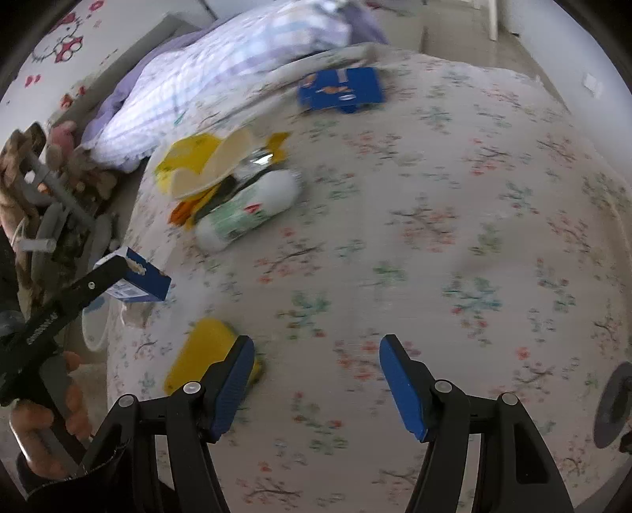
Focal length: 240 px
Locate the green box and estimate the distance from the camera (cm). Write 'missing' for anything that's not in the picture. missing
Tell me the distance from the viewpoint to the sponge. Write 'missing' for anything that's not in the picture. That's 16.4 cm.
